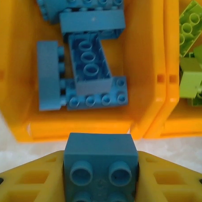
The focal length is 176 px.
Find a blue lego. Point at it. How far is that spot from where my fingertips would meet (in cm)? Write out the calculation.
Where the fingertips would meet: at (100, 160), depth: about 9.4 cm
Blue lego: at (100, 157), depth: about 7.5 cm
Forward = object depth - fingertip depth = 7.5 - 9.4 = -1.9 cm
Right of the fingertips: about 0.0 cm
Down from the fingertips: about -0.8 cm
Straight-line distance = sqrt(forward^2 + right^2 + down^2) = sqrt((-1.9)^2 + 0.0^2 + (-0.8)^2) = 2.1 cm
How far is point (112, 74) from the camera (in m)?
0.20
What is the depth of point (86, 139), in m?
0.09
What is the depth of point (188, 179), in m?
0.06
